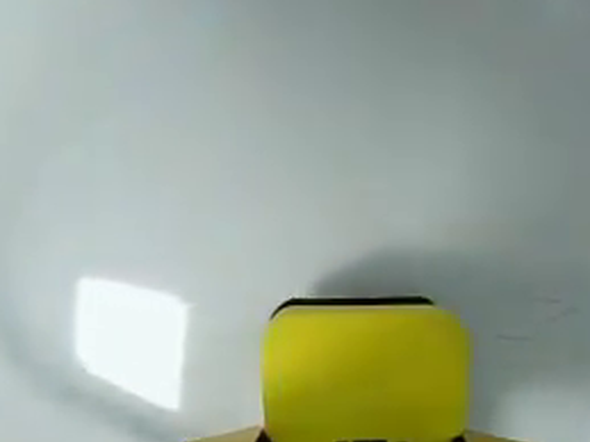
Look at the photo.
Operator: If I'm looking through this camera, how far away is the spot at pixel column 582, row 51, in cm?
Robot: The spot at pixel column 582, row 51 sits about 13.8 cm away.
Operator: closer one? the spot at pixel column 322, row 340 / the spot at pixel column 490, row 96
Robot: The spot at pixel column 322, row 340 is closer to the camera.
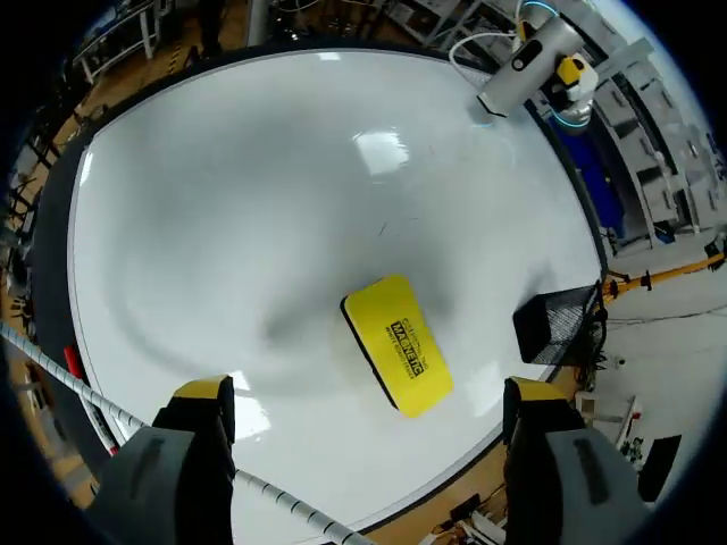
Operator: If I'm looking through this camera, how far away is the spot at pixel column 343, row 434, in cm?
Robot: The spot at pixel column 343, row 434 sits about 16.6 cm away.
Operator: closer one? the spot at pixel column 520, row 244 / the spot at pixel column 468, row 409
Robot: The spot at pixel column 468, row 409 is closer to the camera.
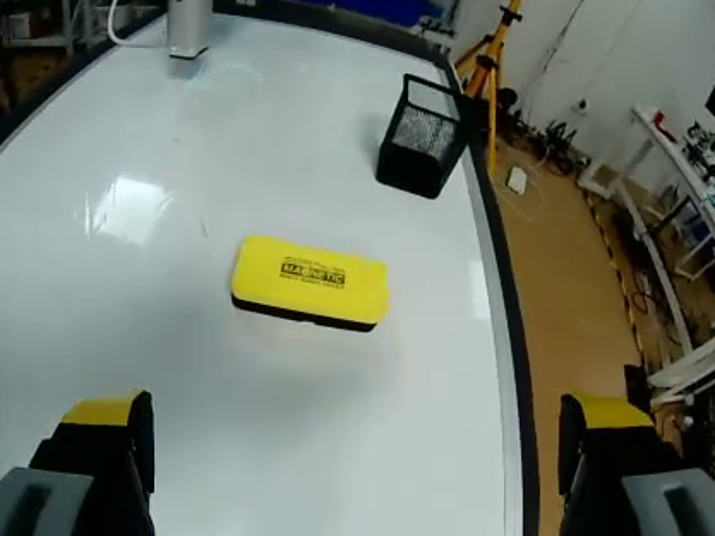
Operator: If I'm looking through this camera, how far away is the spot at pixel column 602, row 81, in cm?
Robot: The spot at pixel column 602, row 81 sits about 200.8 cm away.
Operator: closer one? the spot at pixel column 563, row 302 / the spot at pixel column 436, row 252
Robot: The spot at pixel column 436, row 252 is closer to the camera.
